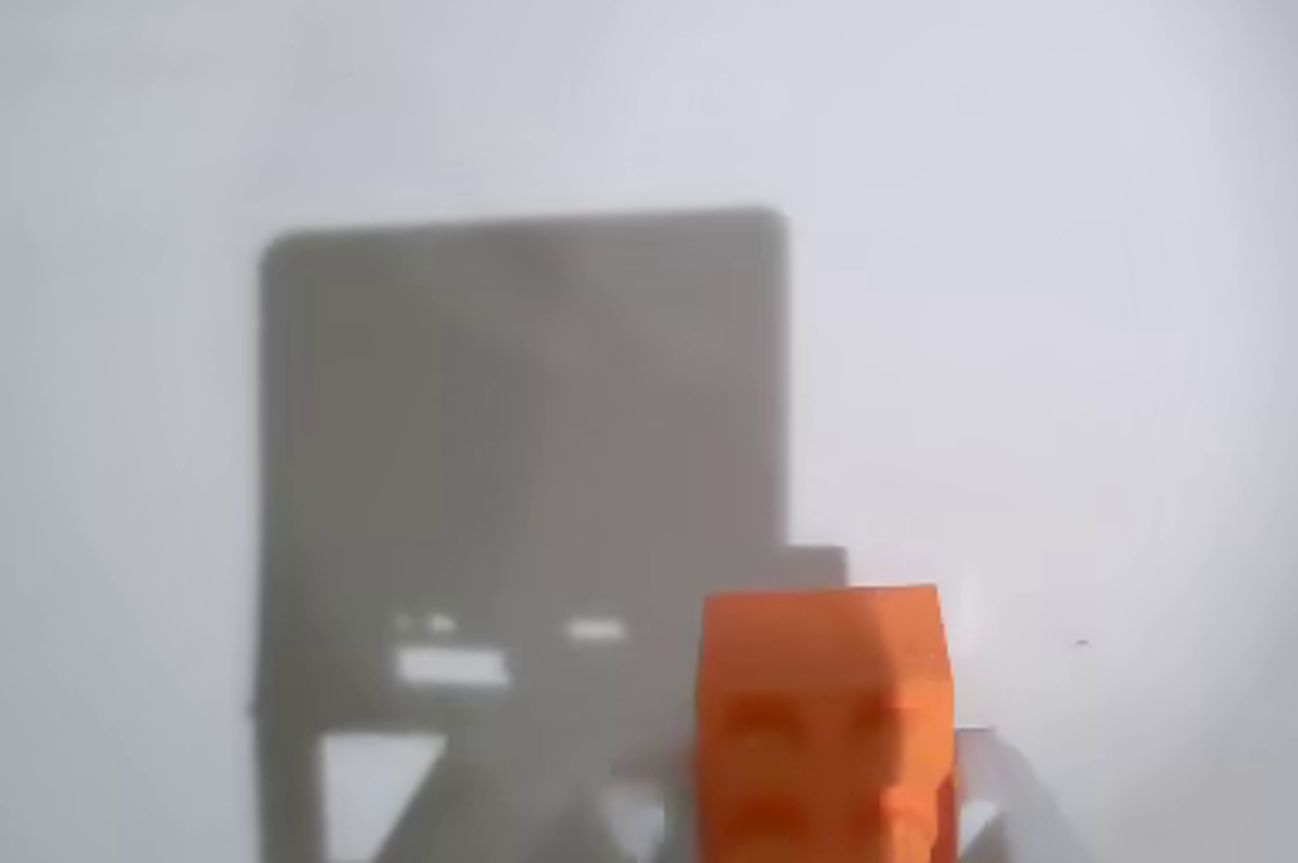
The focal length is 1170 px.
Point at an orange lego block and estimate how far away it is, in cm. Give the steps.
Location: (824, 780)
Endpoints: (700, 826), (956, 819)
Span in the image = √((956 - 700)² + (826 - 819)²) = 256 px
True span ≈ 2.2 cm
Depth = focal length · true span / span in the image = 1170 · 2.2 / 256 = 10.1 cm
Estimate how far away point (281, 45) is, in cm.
14.4
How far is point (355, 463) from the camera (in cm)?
14.2
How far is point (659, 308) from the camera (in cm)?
13.4
